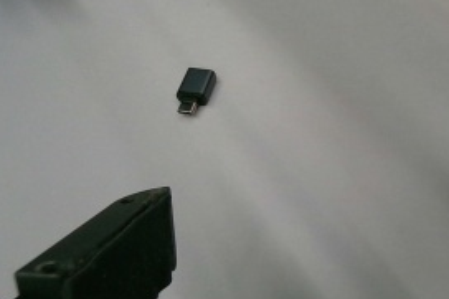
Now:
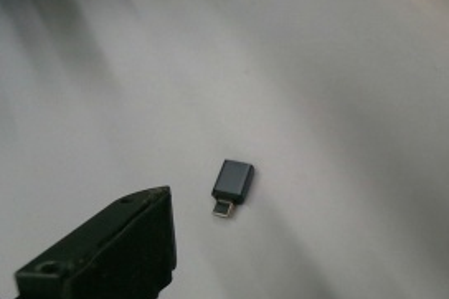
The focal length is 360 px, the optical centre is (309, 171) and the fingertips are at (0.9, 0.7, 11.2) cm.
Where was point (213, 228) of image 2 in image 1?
[178, 126]
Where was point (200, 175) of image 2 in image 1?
[165, 85]
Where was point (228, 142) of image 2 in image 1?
[192, 56]
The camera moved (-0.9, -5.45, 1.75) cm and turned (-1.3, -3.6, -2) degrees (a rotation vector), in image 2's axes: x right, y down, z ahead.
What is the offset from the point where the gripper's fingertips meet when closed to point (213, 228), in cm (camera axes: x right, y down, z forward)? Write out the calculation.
Match in image 1: (178, 126)
Lens distortion: small
With the camera's turn undone = (178, 126) rotated by (1.3, 3.6, 2) degrees = (204, 115)
Shift in y = 115 - 228 = -113 px
Pixels from centre = 115 - 171 = -56 px
Depth = (focal length * move down - pixels from centre * move ahead) / shift = (360 * (-5.45) - (-56) * 1.75) / (-113) = (-1962 - (-98)) / (-113) = -1864 / (-113) = 16.5 cm
Right of the camera = (x - centre x) * depth / focal length = (213 - 309) * 16.5 / 360 = -4.4 cm
Down from the camera = (y - centre y) * depth / focal length = (228 - 171) * 16.5 / 360 = 2.6 cm
Offset = (right, down, depth) - fingertips = (-4.4, 2.6, 16.5) - (0.9, 0.7, 11.2) = (-5.3, 1.9, 5.3) cm
Would the fingertips close on that exact spot? no
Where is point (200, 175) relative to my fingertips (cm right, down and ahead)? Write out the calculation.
Match in image 1: (165, 85)
Lens distortion: small
With the camera's turn undone = (165, 85) rotated by (1.3, 3.6, 2) degrees = (193, 74)
Shift in y = 74 - 175 = -101 px
Pixels from centre = 74 - 171 = -97 px
Depth = (focal length * move down - pixels from centre * move ahead) / shift = (360 * (-5.45) - (-97) * 1.75) / (-101) = (-1962 - (-169.75)) / (-101) = -1792.25 / (-101) = 17.7 cm
Right of the camera = (x - centre x) * depth / focal length = (200 - 309) * 17.7 / 360 = -5.4 cm
Down from the camera = (y - centre y) * depth / focal length = (175 - 171) * 17.7 / 360 = 0.2 cm
Offset = (right, down, depth) - fingertips = (-5.4, 0.2, 17.7) - (0.9, 0.7, 11.2) = (-6.3, -0.5, 6.5) cm
Would the fingertips close on that exact spot? no
